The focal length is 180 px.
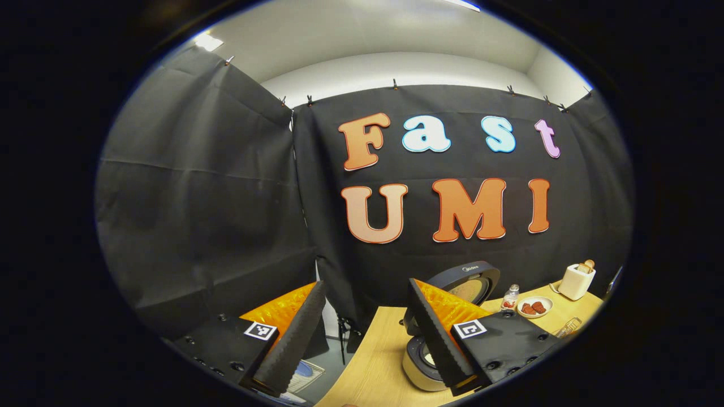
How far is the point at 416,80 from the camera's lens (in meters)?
0.822

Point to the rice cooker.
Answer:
[421, 362]

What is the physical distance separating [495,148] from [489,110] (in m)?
0.272

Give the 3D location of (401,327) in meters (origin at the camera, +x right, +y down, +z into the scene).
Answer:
(0.169, 0.583, 0.586)

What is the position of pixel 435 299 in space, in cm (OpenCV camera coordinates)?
(5.3, 7.7, 10.6)

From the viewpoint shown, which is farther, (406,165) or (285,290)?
(406,165)

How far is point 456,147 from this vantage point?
734 millimetres

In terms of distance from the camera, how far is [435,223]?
2.499 feet

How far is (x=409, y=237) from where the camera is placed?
801 mm

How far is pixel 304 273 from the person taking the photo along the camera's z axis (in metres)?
0.813

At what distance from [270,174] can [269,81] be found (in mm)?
1308

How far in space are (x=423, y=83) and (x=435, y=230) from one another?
0.964 m

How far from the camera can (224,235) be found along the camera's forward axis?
44.7 cm

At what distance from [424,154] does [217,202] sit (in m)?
0.867

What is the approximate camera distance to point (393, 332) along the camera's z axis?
553 millimetres

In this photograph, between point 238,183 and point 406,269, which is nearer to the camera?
point 238,183

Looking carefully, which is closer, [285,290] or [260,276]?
[260,276]

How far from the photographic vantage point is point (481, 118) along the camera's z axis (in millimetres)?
684
